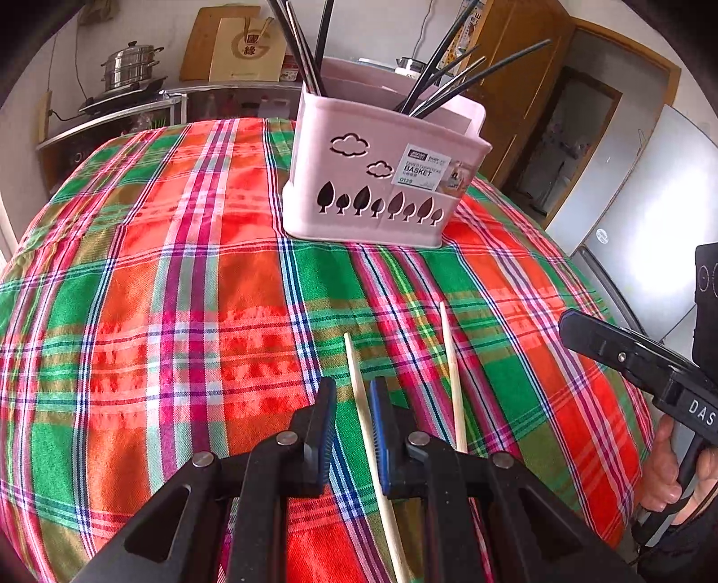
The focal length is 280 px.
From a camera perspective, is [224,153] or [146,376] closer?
[146,376]

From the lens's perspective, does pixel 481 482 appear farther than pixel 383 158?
No

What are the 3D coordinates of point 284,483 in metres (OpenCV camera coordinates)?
(-0.019, 0.046, 0.063)

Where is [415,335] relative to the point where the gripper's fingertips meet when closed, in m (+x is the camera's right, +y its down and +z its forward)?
(0.038, -0.021, 0.044)

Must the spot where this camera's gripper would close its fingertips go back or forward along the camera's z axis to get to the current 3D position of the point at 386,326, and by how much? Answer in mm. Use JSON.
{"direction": "forward", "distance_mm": 42}

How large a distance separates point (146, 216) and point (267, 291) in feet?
0.470

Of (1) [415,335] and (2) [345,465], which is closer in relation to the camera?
(2) [345,465]

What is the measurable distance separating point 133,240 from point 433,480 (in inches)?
9.29

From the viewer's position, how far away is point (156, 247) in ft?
0.516

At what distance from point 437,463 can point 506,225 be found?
1.228 ft

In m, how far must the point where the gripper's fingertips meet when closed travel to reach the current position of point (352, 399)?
0.012

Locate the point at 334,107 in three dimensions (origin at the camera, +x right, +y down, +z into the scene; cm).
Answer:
(-1.3, -12.5, 13.2)

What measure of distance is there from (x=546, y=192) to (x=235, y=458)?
4390 millimetres

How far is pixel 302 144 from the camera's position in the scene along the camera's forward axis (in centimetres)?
15.7

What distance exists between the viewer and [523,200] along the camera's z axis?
2.877 meters

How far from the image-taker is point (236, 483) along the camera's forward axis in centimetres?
6.2

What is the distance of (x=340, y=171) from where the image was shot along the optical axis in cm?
17.3

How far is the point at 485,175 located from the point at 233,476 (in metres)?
1.923

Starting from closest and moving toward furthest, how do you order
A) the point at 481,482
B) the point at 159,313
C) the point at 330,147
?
the point at 481,482, the point at 159,313, the point at 330,147

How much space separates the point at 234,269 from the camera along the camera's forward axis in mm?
166

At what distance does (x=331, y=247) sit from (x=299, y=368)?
10.1 centimetres

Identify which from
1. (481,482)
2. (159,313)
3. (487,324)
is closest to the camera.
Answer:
(481,482)

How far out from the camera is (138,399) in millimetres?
101

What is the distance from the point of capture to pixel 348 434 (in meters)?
0.126

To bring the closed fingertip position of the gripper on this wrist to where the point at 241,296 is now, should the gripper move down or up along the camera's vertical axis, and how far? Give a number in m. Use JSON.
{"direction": "up", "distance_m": 0.045}

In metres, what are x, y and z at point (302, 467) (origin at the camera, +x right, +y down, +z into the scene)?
(-0.015, 0.044, 0.069)

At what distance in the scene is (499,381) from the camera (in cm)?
16.9
